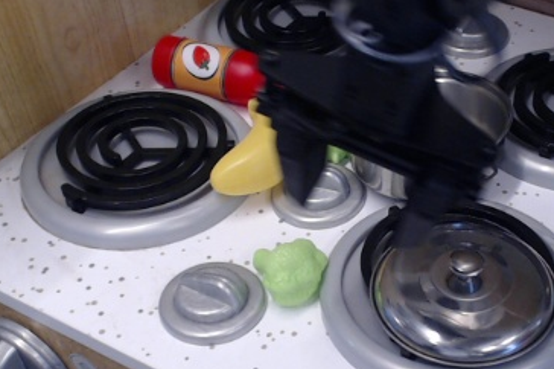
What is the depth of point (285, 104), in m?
0.369
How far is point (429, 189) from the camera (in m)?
0.362
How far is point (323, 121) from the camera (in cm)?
37.3
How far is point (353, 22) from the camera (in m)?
0.316
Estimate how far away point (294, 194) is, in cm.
40.2
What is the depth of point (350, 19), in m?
0.317
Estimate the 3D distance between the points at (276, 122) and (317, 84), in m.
0.023
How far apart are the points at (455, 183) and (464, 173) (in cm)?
0.6
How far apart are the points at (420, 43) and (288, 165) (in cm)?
9.5
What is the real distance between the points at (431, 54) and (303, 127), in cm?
7.5
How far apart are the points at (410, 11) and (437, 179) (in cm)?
8.1
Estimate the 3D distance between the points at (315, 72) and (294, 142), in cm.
2.9
